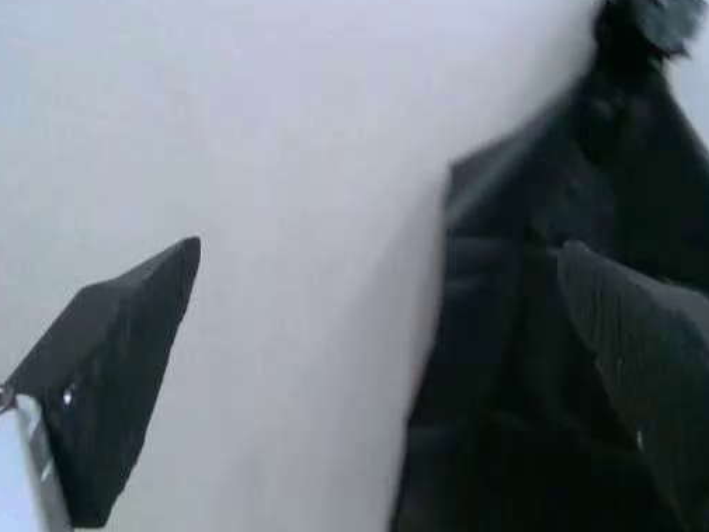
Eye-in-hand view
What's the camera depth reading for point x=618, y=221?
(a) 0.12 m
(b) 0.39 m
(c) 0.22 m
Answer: (b) 0.39 m
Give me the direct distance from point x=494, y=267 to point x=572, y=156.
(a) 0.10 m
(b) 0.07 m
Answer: (a) 0.10 m
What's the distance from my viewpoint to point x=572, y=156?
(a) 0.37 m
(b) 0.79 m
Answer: (a) 0.37 m
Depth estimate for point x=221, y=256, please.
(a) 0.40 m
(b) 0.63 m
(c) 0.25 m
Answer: (a) 0.40 m
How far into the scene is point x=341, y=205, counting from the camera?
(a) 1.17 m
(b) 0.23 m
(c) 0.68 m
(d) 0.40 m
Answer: (d) 0.40 m
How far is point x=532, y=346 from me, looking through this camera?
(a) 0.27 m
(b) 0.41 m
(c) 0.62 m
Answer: (b) 0.41 m
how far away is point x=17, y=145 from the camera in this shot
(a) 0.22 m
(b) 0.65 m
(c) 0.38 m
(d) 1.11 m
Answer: (c) 0.38 m
